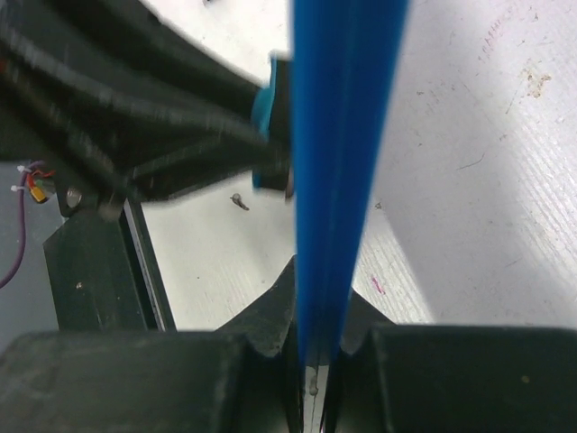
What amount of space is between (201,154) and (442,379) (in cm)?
16.7

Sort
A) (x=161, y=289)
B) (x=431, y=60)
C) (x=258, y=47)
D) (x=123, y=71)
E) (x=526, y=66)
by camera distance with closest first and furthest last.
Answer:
(x=123, y=71)
(x=526, y=66)
(x=431, y=60)
(x=258, y=47)
(x=161, y=289)

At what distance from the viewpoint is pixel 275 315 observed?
89 mm

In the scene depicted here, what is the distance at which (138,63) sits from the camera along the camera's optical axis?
17.0 cm

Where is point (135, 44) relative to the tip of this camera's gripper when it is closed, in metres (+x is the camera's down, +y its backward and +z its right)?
(-0.090, -0.018, -0.073)

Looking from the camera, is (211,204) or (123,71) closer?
(123,71)

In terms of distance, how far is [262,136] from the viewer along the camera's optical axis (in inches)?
6.98

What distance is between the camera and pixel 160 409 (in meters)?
0.031

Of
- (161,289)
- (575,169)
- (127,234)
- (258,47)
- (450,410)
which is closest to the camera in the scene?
(450,410)

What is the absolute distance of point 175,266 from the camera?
0.386 metres

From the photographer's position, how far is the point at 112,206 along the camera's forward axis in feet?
0.631

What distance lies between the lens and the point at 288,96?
0.161 metres

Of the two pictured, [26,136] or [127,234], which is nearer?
[26,136]

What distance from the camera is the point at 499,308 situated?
0.755 feet

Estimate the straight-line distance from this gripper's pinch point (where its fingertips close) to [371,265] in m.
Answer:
0.140

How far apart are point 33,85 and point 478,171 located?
23.9cm

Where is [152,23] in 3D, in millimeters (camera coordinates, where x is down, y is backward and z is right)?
(-84, -174, -59)

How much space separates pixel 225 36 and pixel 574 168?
0.322 metres

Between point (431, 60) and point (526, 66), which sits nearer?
point (526, 66)

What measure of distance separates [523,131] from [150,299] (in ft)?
1.169

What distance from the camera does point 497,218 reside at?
238mm

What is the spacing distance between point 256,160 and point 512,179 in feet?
0.540

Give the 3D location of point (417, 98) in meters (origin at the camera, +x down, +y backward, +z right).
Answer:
(-0.085, -0.277, 0.094)

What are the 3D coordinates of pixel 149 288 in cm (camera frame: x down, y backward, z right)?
(7.2, -40.2, -13.8)

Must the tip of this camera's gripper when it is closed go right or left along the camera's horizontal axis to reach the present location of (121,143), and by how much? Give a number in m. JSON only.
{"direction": "left", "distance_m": 0.082}

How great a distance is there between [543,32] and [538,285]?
16.2 cm

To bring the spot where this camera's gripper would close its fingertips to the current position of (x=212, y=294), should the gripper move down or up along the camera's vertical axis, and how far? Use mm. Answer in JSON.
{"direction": "down", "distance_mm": 52}
